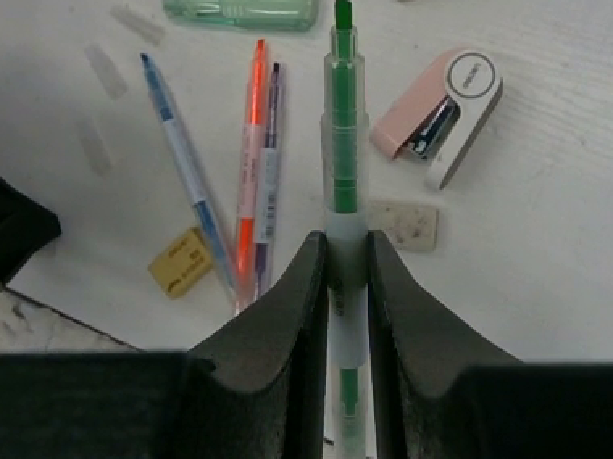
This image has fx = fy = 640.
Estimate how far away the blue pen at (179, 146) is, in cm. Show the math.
Real size ~ 14.2 cm
Opposite edges: (146, 56), (236, 299)
Size in pixels = sqrt((236 - 146)**2 + (299 - 56)**2) = 259 px
Distance from the camera = focal length * real size / size in pixels = 640 * 14.2 / 259 = 35.1 cm
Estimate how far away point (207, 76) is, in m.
0.342
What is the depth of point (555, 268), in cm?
29.5
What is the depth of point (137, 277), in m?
0.342
